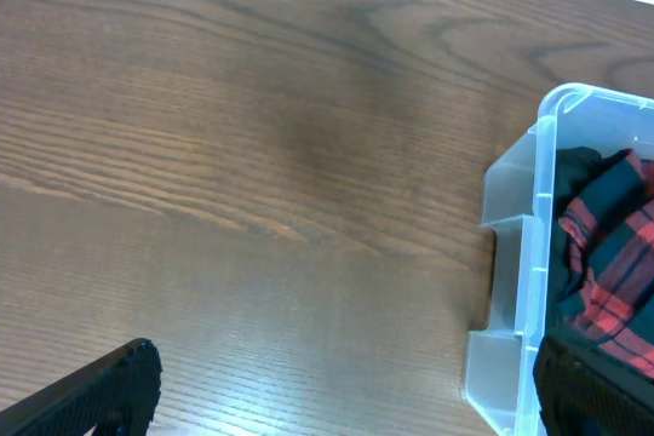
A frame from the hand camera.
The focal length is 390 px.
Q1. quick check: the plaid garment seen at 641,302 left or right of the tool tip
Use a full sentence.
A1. To grasp the plaid garment seen at 641,302, the jaws have to slide right.

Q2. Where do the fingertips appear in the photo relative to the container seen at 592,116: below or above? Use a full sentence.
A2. In the photo, the fingertips are below the container seen at 592,116.

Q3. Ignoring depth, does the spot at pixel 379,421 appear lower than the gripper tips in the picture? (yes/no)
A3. Yes.

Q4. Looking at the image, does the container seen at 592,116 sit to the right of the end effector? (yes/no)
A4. Yes.

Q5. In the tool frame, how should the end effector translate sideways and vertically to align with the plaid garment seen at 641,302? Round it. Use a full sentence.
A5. The in-plane displacement from the gripper axis to the plaid garment seen at 641,302 amounts to 23 centimetres right and 11 centimetres down.

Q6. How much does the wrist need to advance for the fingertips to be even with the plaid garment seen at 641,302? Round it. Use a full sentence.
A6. The plaid garment seen at 641,302 lies ahead of the gripper tips, along the gripper axis, by 16 centimetres.

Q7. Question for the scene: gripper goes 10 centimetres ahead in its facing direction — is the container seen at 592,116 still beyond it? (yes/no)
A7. Yes.

